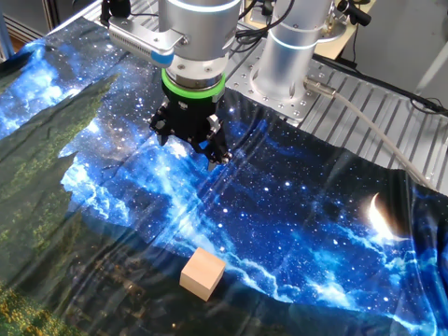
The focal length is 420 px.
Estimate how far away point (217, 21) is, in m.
0.485
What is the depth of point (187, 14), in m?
0.474
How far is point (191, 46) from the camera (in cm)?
50.4
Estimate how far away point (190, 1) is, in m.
0.457
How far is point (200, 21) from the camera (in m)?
0.479
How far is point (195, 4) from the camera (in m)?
0.458
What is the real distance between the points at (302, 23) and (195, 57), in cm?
53.5
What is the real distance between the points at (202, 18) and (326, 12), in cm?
58.2
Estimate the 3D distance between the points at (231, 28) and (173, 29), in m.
0.069
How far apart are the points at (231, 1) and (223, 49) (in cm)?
6.5
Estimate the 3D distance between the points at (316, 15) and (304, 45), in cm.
8.0
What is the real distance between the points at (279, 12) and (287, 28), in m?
0.041
